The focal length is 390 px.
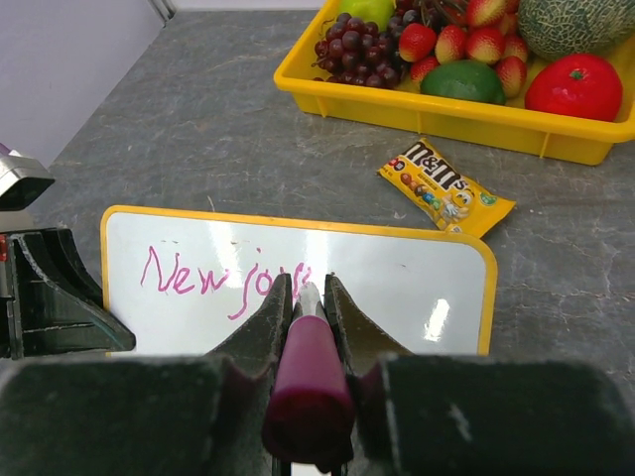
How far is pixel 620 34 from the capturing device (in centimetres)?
35.7

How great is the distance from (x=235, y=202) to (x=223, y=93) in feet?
0.705

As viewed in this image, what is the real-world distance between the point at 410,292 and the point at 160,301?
19.4 centimetres

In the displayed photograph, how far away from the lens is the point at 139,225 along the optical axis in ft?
0.996

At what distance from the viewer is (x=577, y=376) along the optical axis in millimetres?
38

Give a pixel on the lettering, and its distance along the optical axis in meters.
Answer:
[198, 276], 0.287 meters

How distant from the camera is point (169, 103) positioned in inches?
24.43

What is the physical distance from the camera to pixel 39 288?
1.002ft

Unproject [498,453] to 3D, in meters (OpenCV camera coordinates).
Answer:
(0.016, 0.019, 0.034)

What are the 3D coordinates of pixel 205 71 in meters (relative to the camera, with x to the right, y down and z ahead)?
(-0.181, -0.274, 0.633)

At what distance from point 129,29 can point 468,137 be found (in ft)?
2.313

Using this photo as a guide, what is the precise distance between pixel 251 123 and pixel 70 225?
0.296 metres

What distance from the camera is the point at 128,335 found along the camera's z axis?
0.317 m

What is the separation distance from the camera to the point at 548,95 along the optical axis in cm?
34.2

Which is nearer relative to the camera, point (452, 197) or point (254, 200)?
point (452, 197)

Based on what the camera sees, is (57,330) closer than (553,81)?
Yes

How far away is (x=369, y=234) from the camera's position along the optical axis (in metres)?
0.235

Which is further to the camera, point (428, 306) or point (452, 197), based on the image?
point (452, 197)

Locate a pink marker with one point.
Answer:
(310, 382)
